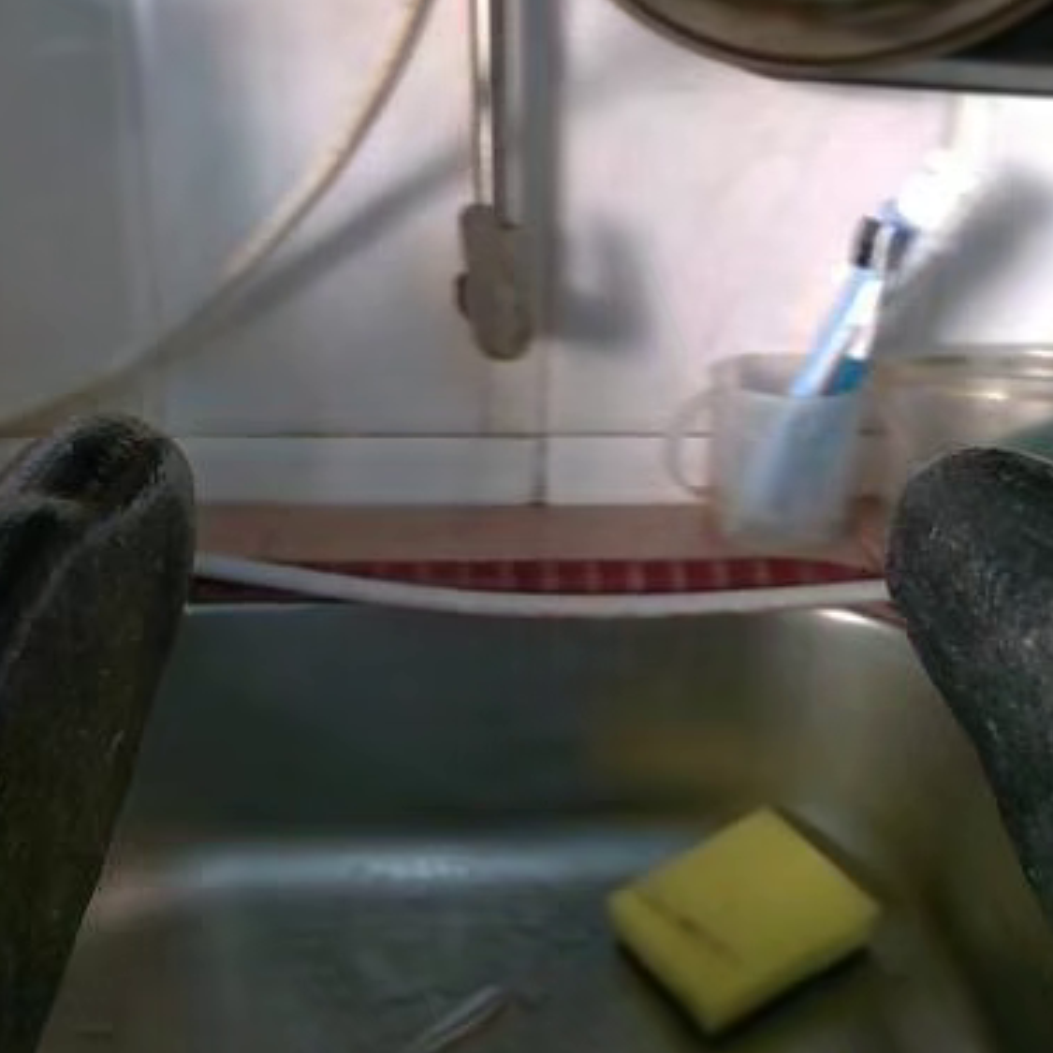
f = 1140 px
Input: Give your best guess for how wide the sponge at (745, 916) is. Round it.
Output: 7 centimeters.
